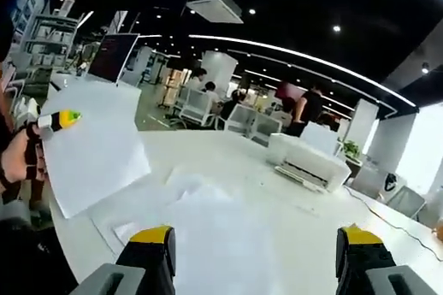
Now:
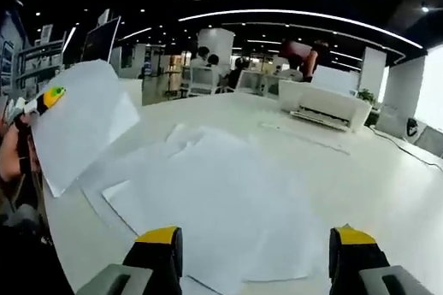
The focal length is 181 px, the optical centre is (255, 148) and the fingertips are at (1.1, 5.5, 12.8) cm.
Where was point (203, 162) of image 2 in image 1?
[198, 216]
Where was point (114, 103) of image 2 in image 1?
[130, 153]
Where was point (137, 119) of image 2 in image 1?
[149, 170]
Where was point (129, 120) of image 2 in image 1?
[143, 169]
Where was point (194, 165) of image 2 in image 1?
[191, 217]
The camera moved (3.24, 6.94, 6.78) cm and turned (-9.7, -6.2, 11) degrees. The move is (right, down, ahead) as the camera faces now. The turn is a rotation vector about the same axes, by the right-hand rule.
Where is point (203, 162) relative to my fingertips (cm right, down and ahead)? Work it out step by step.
Same point in image 1: (198, 216)
Lens distortion: too large to triangulate
Depth by eye ~ 30.1 cm
Right of the camera ~ -8.9 cm
Down from the camera ~ 2.4 cm
Offset = (right, down, depth) - fingertips = (-8.9, 2.4, 30.1) - (1.1, 5.5, 12.8) = (-10.0, -3.1, 17.3) cm
Would the fingertips close on that exact spot? no
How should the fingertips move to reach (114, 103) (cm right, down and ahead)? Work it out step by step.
Same point in image 1: (130, 153)
Lens distortion: too large to triangulate
Depth by eye ~ 20.3 cm
Right of the camera ~ -21.2 cm
Down from the camera ~ -6.8 cm
Offset = (right, down, depth) - fingertips = (-21.2, -6.8, 20.3) - (1.1, 5.5, 12.8) = (-22.3, -12.3, 7.5) cm
Would the fingertips close on that exact spot? no
